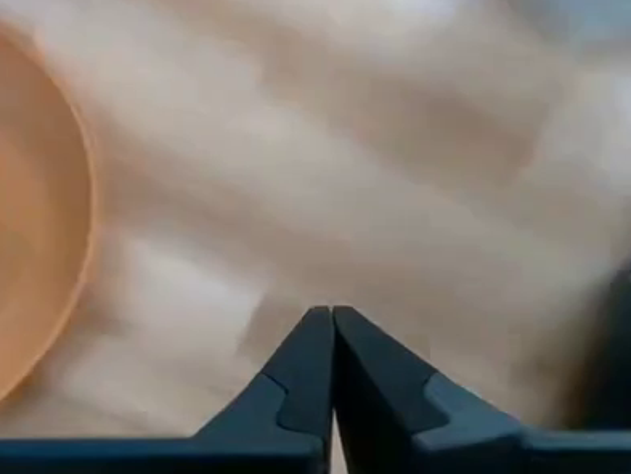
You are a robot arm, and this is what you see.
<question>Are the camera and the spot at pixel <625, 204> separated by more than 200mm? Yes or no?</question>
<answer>Yes.</answer>
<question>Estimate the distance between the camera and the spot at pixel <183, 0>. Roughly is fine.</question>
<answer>Roughly 320mm from the viewpoint.</answer>
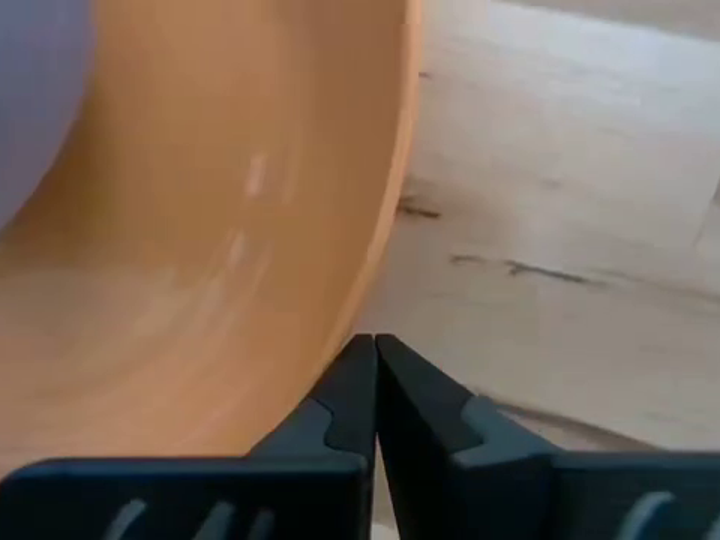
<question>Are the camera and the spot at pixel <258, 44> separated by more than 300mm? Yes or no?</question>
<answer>No.</answer>
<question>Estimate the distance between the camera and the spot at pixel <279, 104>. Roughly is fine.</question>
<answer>Roughly 122mm from the viewpoint.</answer>
